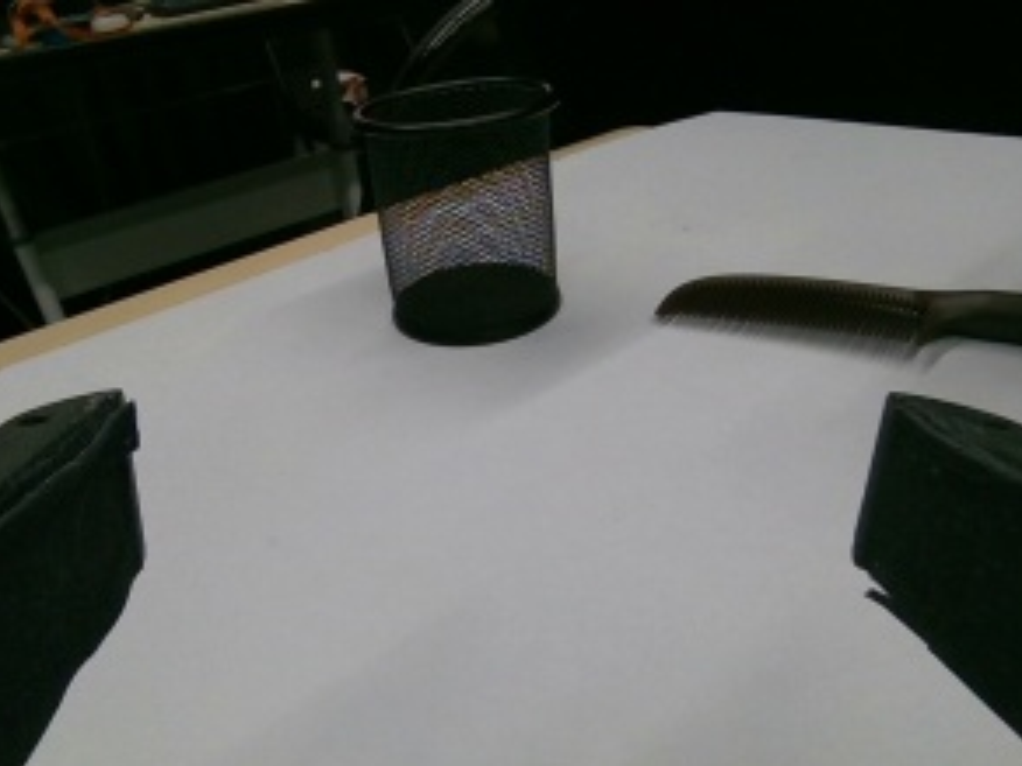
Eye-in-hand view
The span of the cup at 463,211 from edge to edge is 2.9 in.
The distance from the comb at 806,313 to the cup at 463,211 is 5.9 in.
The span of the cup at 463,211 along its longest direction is 4.7 in.
